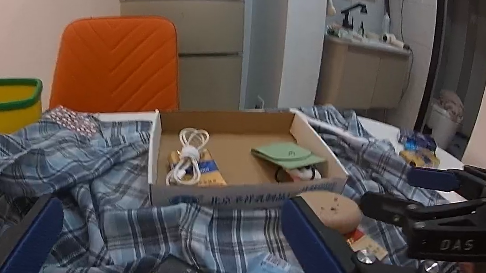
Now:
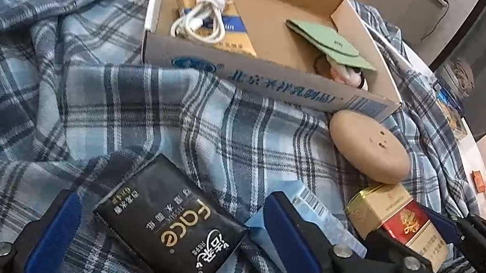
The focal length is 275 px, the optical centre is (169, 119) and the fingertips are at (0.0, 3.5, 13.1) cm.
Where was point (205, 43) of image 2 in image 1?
[189, 185]
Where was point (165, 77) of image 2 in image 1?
[166, 211]
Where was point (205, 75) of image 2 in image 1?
[190, 205]
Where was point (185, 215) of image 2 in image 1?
out of view
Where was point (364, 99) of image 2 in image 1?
[314, 184]
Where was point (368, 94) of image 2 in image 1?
[318, 180]
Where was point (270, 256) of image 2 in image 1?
out of view
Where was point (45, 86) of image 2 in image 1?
[91, 225]
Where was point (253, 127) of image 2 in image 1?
[231, 231]
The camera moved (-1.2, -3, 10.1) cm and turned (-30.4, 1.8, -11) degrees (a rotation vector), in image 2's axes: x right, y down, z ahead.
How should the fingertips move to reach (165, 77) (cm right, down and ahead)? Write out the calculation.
Match in image 1: (166, 211)
Lens distortion: too large to triangulate
Depth ≈ 16.7 cm
Right of the camera = (x - centre x) × depth / focal length = (165 - 169) × 16.7 / 275 = -0.2 cm
Down from the camera = (y - centre y) × depth / focal length = (77 - 119) × 16.7 / 275 = -2.6 cm
From the fingertips = (right, down, depth) - fingertips = (-0.2, -2.6, 16.7) - (0.0, 3.5, 13.1) = (-0.2, -6.1, 3.6) cm
Is that point where the fingertips would close? no
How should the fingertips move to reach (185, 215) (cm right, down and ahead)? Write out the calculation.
Match in image 1: out of view, so can't triangulate
Depth ≈ 12.5 cm
Right of the camera ≈ 0.7 cm
Down from the camera ≈ 4.6 cm
From the fingertips = (right, down, depth) - fingertips = (0.7, 4.6, 12.5) - (0.0, 3.5, 13.1) = (0.7, 1.1, -0.6) cm
Is that point where the fingertips would close? yes
